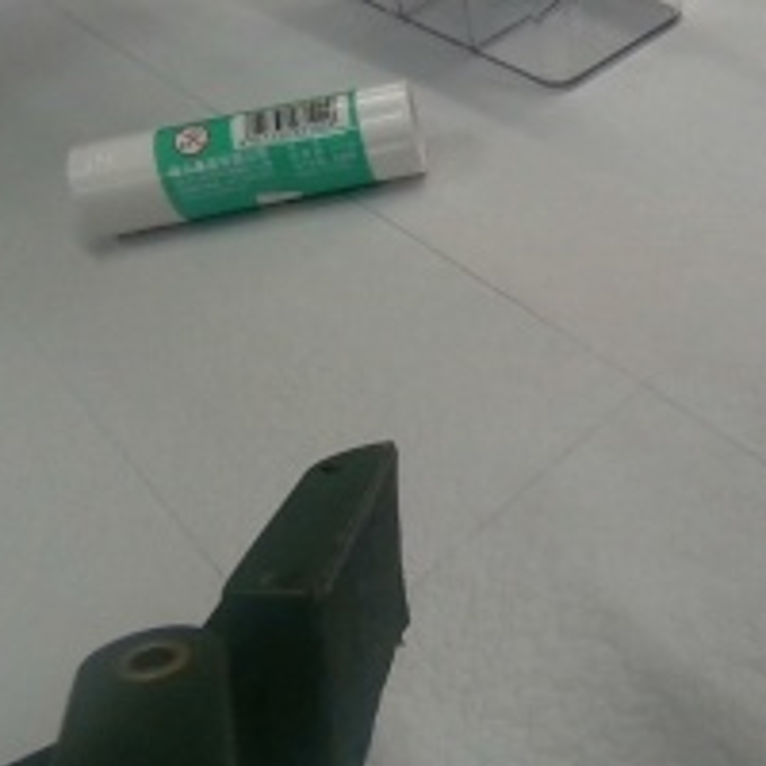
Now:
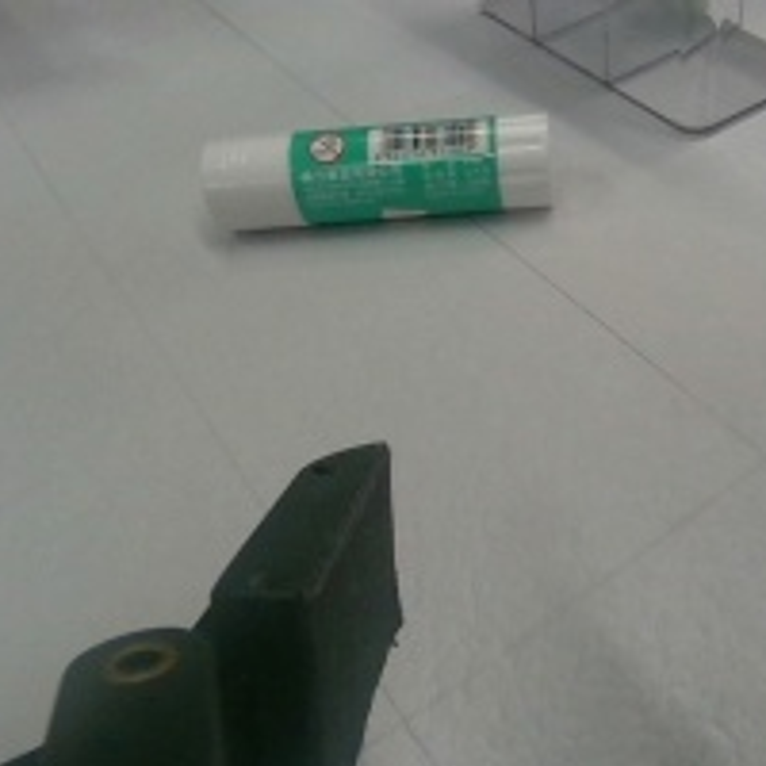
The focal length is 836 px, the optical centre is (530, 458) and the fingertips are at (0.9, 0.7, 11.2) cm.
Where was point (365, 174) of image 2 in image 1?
[233, 161]
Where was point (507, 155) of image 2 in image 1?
[369, 126]
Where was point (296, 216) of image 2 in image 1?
[172, 213]
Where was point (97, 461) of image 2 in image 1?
out of view
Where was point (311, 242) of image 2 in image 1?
[190, 237]
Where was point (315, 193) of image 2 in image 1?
[186, 187]
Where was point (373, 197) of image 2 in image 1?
[244, 183]
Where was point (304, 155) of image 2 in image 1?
[170, 149]
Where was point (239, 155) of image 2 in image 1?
[104, 157]
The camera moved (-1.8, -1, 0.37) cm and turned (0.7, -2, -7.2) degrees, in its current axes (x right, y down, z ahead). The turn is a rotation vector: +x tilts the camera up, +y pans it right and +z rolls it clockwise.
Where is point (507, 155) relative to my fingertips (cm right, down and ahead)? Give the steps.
Same point in image 1: (369, 126)
Lens distortion: small
With the camera's turn undone = (369, 126) rotated by (-0.7, 2, 7.2) degrees = (441, 124)
Disparity in x = 441 - 507 = -66 px
Pixels from centre = 441 - 530 = -89 px
Depth = (focal length * move right - pixels from centre * move ahead) / disparity = (836 * (-1.8) - (-89) * 0.37) / (-66) = (-1504.8 - (-32.93)) / (-66) = -1471.87 / (-66) = 22.3 cm
Right of the camera = (x - centre x) * depth / focal length = (507 - 530) * 22.3 / 836 = -0.6 cm
Down from the camera = (y - centre y) * depth / focal length = (155 - 458) * 22.3 / 836 = -8.1 cm
Offset = (right, down, depth) - fingertips = (-0.6, -8.1, 22.3) - (0.9, 0.7, 11.2) = (-1.5, -8.8, 11.1) cm
Would the fingertips close on that exact spot? no
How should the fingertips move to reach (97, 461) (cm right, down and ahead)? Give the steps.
Same point in image 1: out of view, so can't triangulate
Depth by eye ≈ 19.6 cm
Right of the camera = (x - centre x) * depth / focal length = (97 - 530) * 19.6 / 836 = -10.2 cm
Down from the camera = (y - centre y) * depth / focal length = (461 - 458) * 19.6 / 836 = 0.1 cm
Offset = (right, down, depth) - fingertips = (-10.2, 0.1, 19.6) - (0.9, 0.7, 11.2) = (-11.1, -0.6, 8.4) cm
Would the fingertips close on that exact spot? no
